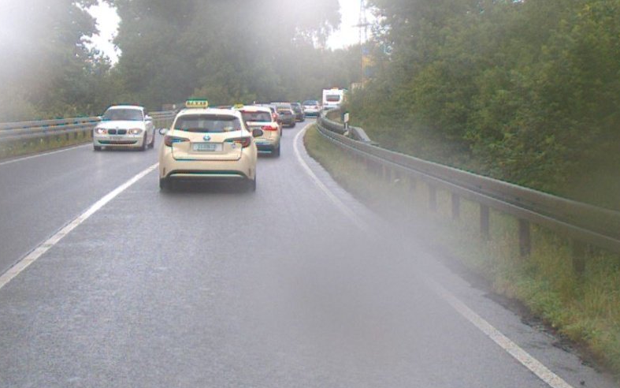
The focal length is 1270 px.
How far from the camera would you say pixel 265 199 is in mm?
21086

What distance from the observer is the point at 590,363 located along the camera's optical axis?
789cm

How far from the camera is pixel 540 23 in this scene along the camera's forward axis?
77.6 feet

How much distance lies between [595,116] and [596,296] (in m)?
7.43

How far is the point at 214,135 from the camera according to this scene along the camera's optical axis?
72.3ft

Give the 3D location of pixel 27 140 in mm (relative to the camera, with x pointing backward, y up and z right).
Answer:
(-41401, 1654, -9315)

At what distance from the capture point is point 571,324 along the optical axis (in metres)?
9.04

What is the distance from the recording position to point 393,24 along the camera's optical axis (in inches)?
2170

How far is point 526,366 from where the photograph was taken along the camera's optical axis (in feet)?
25.7

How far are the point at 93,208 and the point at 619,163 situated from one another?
8.38m

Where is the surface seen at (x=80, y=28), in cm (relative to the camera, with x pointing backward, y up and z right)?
(-5991, 750, -1094)

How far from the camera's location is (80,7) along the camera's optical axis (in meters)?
58.6

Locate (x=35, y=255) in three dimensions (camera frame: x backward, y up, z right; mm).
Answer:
(-12842, -595, -2785)

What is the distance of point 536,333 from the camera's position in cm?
905
